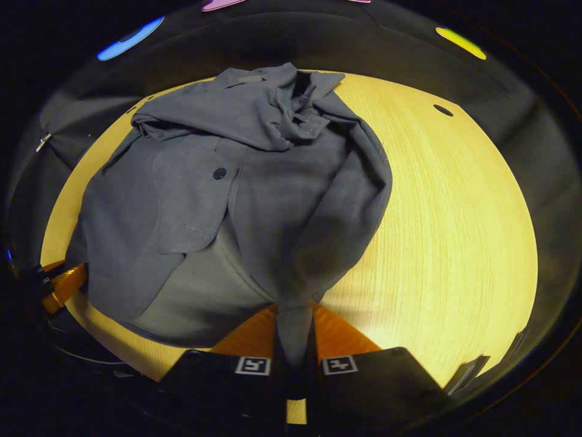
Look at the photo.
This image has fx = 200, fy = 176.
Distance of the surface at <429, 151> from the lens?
about 21.8cm
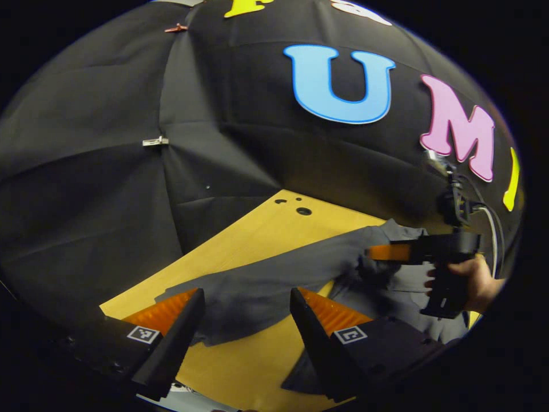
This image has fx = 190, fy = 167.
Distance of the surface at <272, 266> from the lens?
about 34.5cm
